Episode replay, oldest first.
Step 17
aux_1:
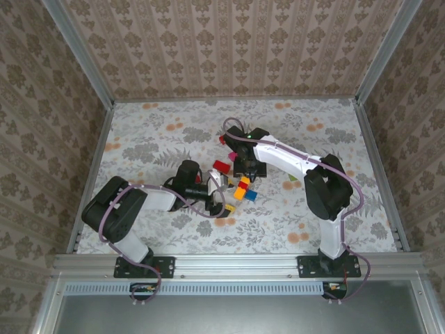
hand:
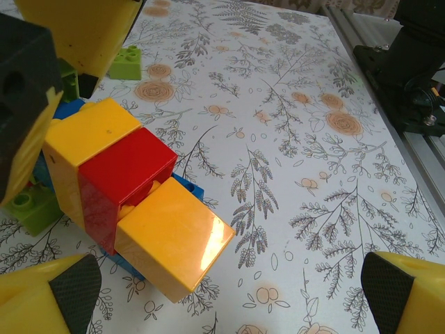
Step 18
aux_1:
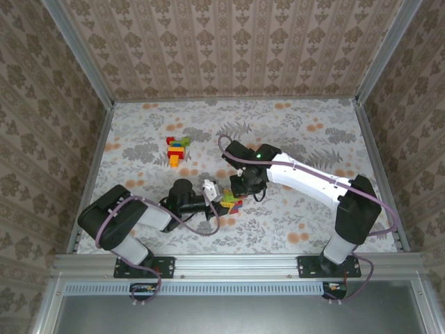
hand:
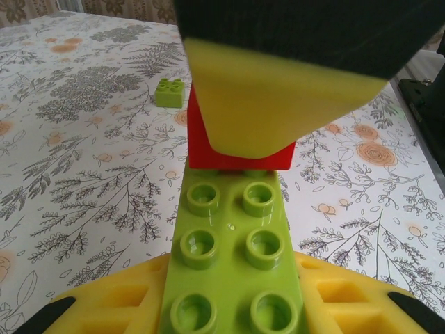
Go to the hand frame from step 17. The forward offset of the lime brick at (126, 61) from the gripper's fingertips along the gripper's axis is 22 centimetres.
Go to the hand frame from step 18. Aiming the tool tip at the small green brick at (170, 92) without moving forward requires 7 centimetres left and 1 centimetre up.
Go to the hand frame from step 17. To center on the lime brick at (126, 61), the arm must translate left.
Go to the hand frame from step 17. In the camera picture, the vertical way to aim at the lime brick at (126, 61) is up.
